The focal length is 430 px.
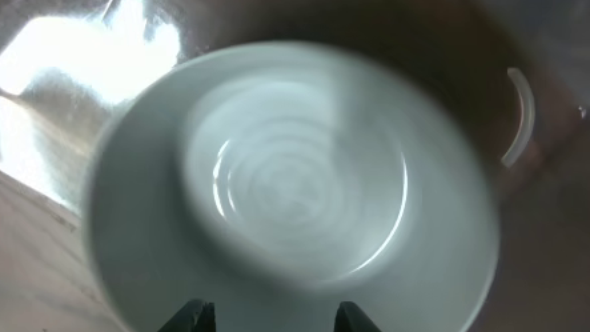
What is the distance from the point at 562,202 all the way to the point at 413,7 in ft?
0.346

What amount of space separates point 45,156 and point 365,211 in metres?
0.132

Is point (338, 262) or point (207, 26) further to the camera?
point (338, 262)

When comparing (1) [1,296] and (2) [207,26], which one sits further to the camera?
(1) [1,296]

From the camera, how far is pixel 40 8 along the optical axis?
0.484ft

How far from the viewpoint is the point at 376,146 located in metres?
0.173

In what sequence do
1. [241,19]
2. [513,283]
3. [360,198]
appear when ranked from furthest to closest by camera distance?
[513,283] > [360,198] > [241,19]

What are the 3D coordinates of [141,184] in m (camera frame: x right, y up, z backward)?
(-0.060, -0.007, -0.166)

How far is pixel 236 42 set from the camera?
0.156 metres

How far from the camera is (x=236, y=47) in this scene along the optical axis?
0.153 m

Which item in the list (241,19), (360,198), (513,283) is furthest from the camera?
(513,283)

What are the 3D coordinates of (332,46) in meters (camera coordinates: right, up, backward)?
(0.013, 0.043, -0.158)

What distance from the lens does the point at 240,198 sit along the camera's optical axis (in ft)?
0.582

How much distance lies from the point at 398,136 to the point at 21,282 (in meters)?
0.178

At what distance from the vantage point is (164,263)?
0.175 m

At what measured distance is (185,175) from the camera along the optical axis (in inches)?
6.72

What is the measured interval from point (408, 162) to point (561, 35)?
0.070m

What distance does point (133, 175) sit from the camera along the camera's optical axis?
0.535 ft

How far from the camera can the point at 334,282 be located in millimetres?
194

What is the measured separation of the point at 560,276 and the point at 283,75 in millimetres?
156

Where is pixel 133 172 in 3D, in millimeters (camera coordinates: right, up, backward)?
(-62, -3, -163)

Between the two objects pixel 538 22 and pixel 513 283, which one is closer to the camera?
pixel 538 22

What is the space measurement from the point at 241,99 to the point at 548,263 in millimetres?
154
